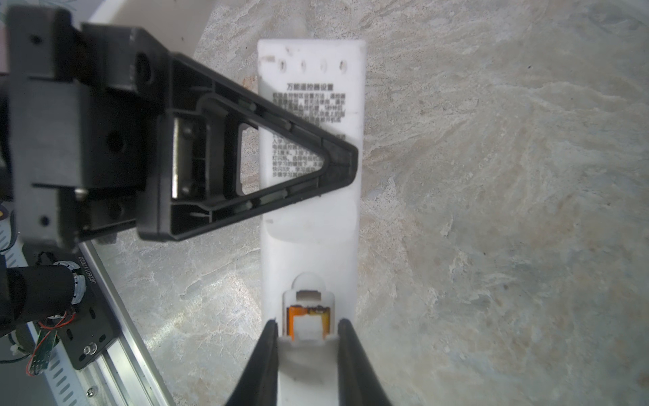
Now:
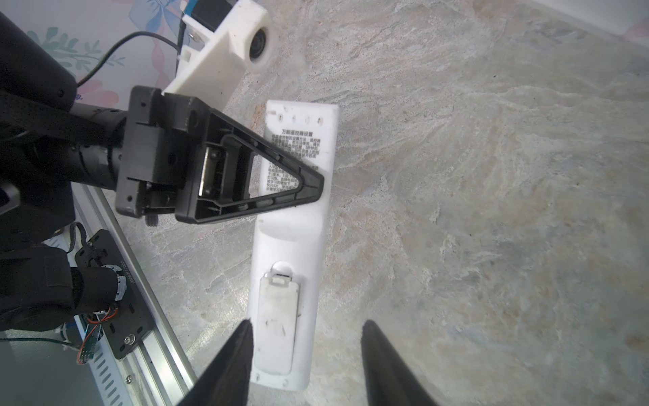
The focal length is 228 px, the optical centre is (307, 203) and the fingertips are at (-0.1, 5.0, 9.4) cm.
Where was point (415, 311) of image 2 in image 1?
[417, 335]
